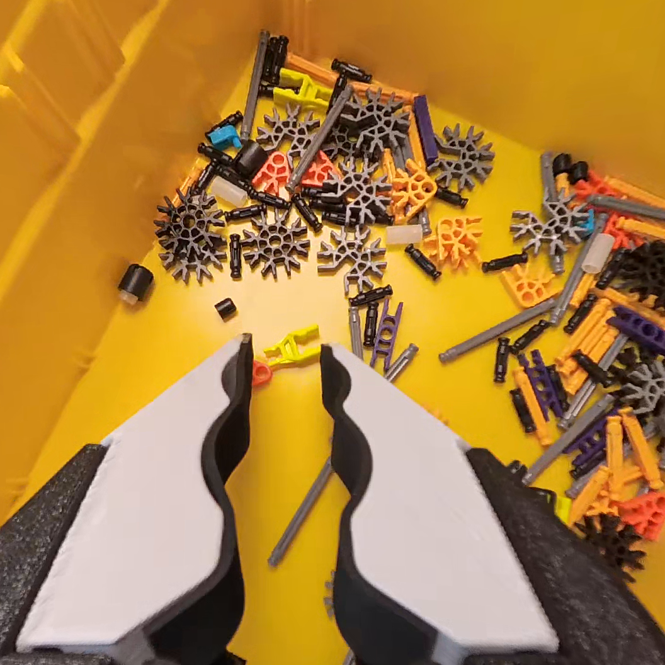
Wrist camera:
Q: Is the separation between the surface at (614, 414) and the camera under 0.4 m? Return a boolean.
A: True
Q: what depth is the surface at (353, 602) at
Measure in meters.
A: 0.067 m
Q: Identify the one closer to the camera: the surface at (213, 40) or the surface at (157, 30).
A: The surface at (157, 30)
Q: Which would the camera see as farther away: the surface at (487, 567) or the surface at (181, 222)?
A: The surface at (181, 222)
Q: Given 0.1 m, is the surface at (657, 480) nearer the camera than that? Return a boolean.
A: False
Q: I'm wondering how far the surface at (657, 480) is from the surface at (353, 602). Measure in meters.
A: 0.131 m
